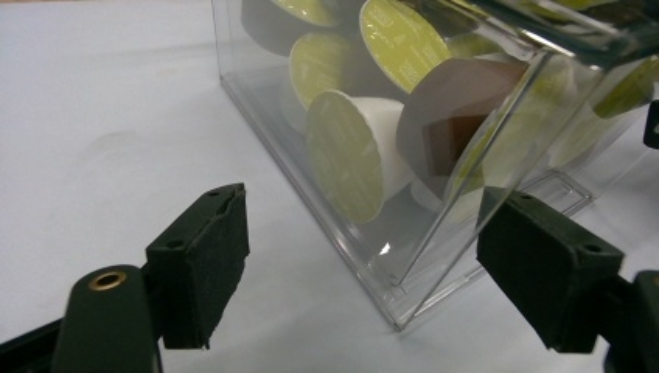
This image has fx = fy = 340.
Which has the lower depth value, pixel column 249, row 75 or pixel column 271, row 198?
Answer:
pixel column 271, row 198
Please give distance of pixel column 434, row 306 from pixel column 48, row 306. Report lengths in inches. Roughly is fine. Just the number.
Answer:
8
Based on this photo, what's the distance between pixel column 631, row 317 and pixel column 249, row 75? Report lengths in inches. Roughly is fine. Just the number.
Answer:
10
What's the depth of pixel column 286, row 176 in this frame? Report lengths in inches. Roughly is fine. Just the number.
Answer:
10
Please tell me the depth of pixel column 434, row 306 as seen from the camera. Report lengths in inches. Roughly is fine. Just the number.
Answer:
8
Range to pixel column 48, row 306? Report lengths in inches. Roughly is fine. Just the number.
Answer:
6
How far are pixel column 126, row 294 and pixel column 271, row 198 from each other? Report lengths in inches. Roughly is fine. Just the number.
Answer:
6
